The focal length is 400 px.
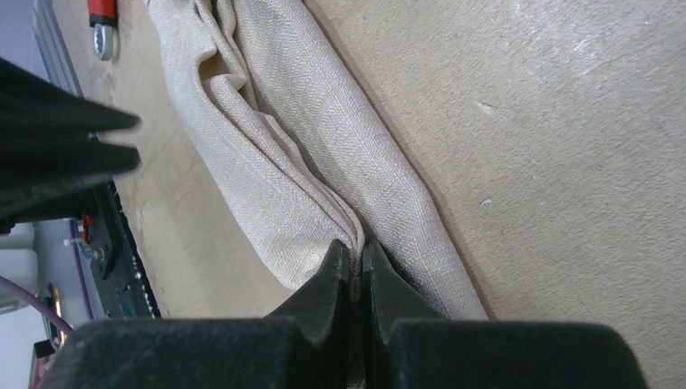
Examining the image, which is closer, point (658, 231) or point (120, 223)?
point (658, 231)

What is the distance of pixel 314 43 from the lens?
0.156 m

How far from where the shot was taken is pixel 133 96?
0.333m

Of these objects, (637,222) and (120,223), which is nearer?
(637,222)

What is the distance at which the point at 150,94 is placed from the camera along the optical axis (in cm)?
30.7

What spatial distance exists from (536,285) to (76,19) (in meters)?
0.516

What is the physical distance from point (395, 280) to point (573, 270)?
50 mm

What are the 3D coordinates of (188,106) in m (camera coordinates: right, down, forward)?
(-0.068, -0.038, 0.177)

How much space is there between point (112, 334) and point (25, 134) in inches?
5.95

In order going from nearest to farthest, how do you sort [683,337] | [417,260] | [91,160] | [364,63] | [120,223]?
1. [683,337]
2. [417,260]
3. [364,63]
4. [91,160]
5. [120,223]

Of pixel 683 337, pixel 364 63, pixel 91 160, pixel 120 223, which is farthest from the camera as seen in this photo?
pixel 120 223

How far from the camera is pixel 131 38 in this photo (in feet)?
1.063

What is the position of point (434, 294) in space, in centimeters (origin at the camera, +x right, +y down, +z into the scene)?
(2.9, 3.2, 12.3)

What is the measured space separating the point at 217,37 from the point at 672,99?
0.568ft

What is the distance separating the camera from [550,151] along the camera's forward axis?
0.106 m

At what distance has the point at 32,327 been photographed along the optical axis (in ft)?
2.739

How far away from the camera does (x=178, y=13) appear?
201mm

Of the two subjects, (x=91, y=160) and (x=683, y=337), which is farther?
(x=91, y=160)

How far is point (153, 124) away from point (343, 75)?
0.708 ft

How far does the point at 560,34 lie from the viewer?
0.335 feet

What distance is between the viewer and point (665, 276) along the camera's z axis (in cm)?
8.9

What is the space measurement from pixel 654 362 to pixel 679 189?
44mm

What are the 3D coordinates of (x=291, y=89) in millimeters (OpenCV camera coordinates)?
(-21, -44, 167)
